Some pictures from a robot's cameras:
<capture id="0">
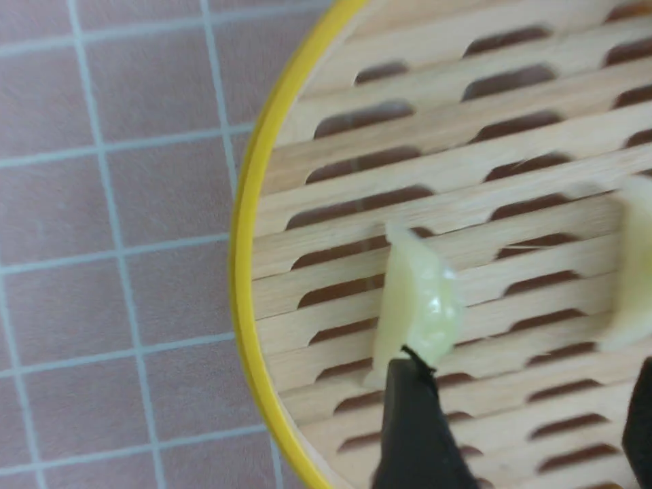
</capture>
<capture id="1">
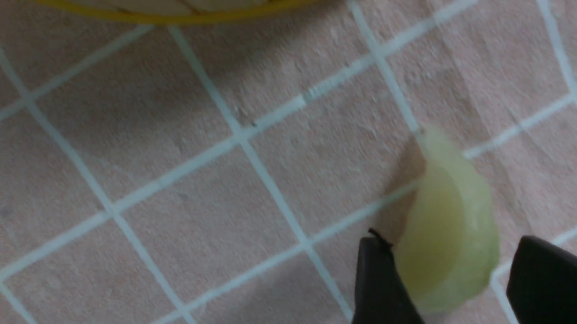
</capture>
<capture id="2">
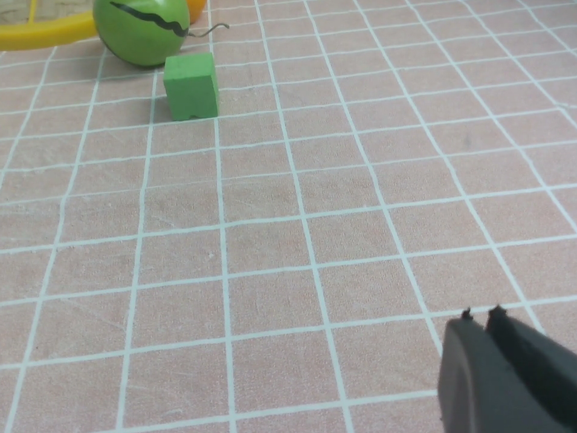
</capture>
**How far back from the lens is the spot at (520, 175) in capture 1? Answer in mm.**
130 mm.

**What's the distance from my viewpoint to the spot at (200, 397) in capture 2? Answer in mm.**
237 mm.

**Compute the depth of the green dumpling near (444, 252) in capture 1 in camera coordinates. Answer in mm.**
120 mm.

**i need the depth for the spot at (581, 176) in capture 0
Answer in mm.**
213 mm.

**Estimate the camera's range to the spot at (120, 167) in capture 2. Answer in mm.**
362 mm.

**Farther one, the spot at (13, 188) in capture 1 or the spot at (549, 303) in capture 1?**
The spot at (13, 188) in capture 1.

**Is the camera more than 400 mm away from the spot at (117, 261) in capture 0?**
No.

